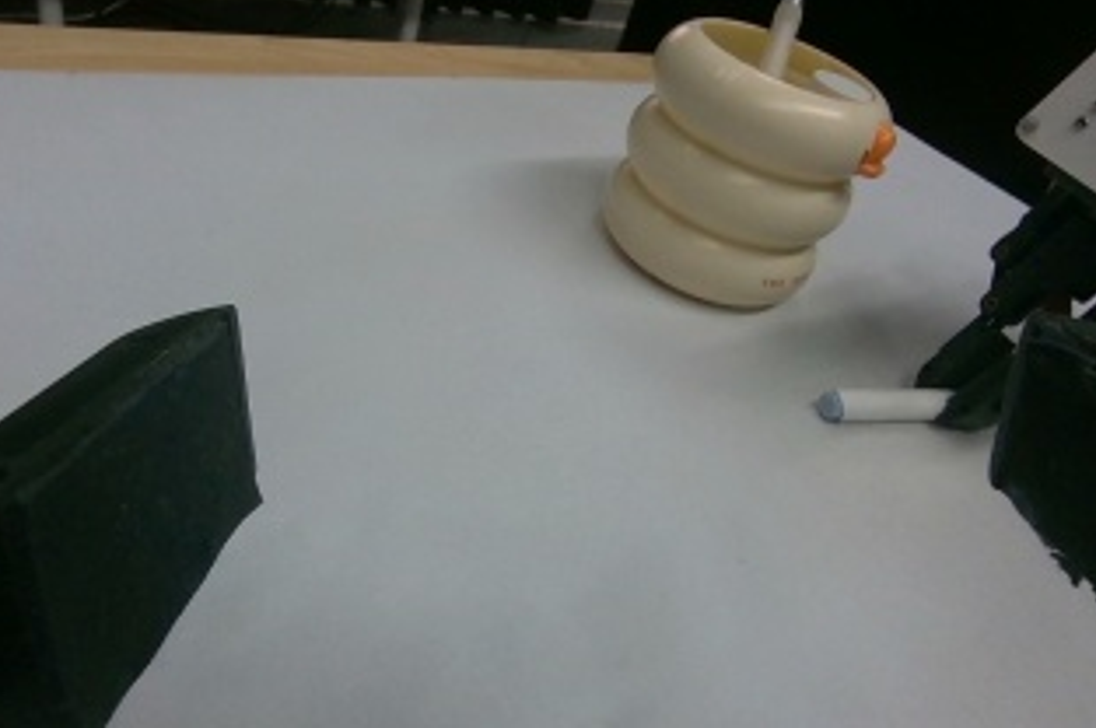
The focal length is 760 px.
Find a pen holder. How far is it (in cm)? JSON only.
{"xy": [744, 162], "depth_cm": 29.4}
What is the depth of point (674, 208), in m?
0.314
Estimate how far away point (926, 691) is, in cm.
20.8
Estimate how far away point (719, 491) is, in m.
0.246
